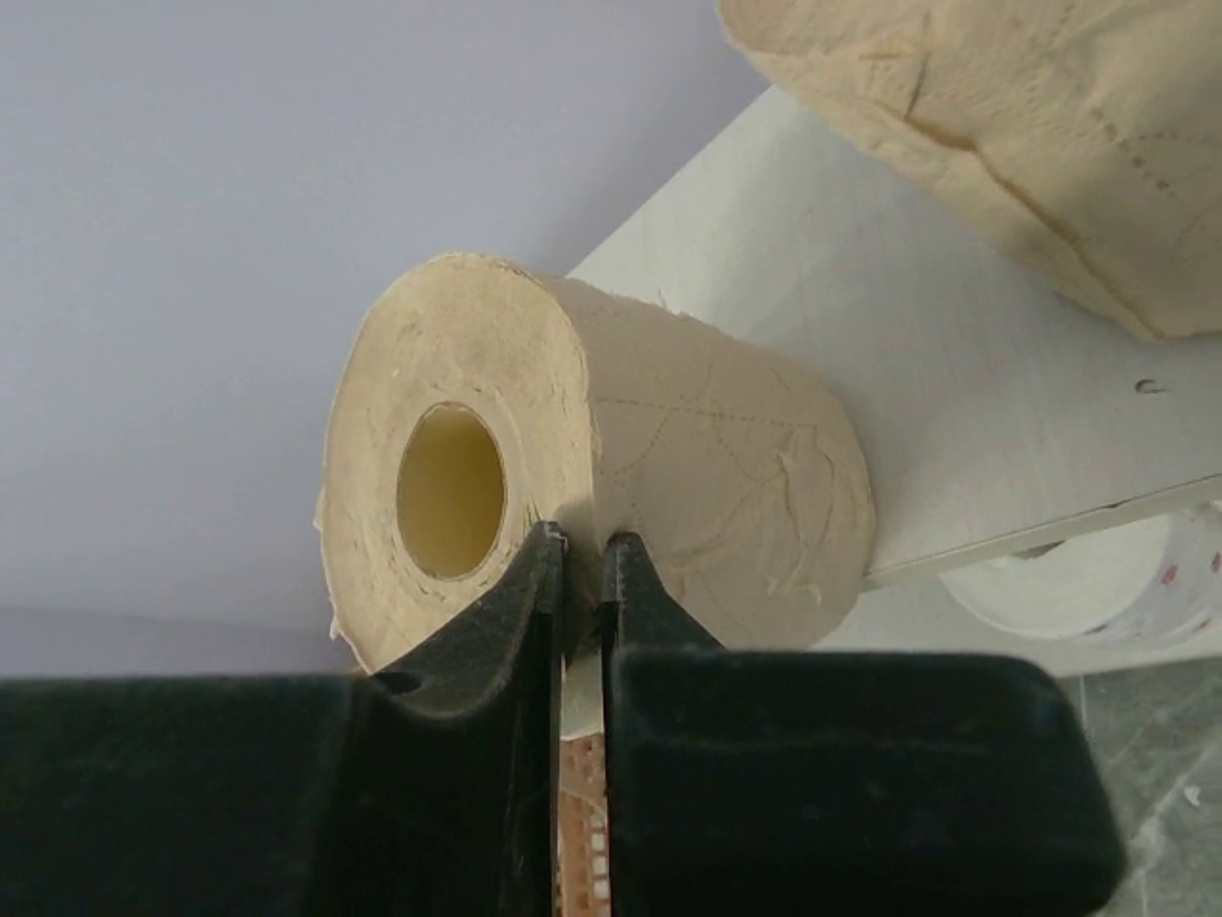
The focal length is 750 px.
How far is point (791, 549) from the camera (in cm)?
17.7
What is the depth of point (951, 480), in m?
0.190
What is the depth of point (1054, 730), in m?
0.033
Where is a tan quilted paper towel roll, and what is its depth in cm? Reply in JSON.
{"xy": [510, 396], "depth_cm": 15.3}
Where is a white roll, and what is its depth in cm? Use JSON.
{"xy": [1138, 583], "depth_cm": 30.5}
